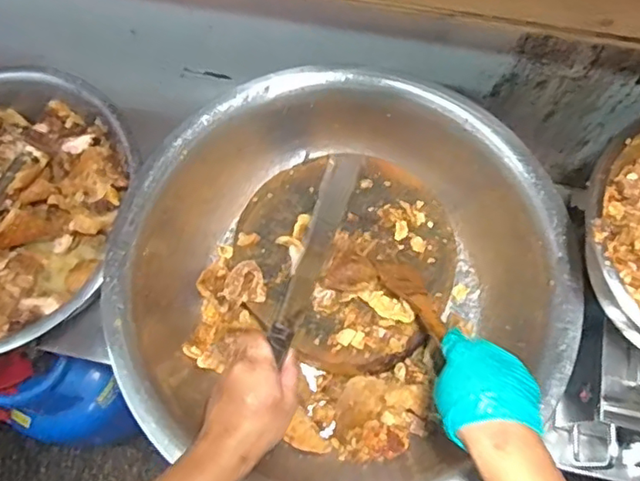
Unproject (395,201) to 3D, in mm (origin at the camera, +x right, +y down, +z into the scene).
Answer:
(106, -55, 809)

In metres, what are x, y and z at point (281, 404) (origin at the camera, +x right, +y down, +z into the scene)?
(-0.038, 0.162, 0.584)

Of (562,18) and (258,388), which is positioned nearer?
(562,18)

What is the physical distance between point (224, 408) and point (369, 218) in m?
0.34

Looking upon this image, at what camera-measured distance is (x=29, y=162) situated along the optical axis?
0.80m

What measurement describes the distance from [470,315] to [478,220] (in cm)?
13.8

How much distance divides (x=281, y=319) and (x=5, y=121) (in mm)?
564

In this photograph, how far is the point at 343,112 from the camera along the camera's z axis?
835 mm

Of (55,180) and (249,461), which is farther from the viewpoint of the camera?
(55,180)

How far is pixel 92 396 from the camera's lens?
1227mm

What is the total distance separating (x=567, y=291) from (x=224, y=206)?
0.48 metres

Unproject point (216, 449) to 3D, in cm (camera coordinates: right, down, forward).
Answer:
(-9.6, 19.4, 54.9)

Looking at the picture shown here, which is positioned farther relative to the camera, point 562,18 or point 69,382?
point 69,382

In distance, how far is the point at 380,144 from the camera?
0.88m

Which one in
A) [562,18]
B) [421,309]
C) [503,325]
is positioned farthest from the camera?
[503,325]

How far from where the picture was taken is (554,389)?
24.81 inches

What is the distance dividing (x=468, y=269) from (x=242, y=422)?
0.42 metres

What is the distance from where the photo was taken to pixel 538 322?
0.71m

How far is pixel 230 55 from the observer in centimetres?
112.2

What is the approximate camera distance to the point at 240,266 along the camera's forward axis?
75.4 centimetres

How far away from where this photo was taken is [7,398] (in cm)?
111.7

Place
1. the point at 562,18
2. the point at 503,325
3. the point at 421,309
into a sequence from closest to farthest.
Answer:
the point at 562,18, the point at 421,309, the point at 503,325

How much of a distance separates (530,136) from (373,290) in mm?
481
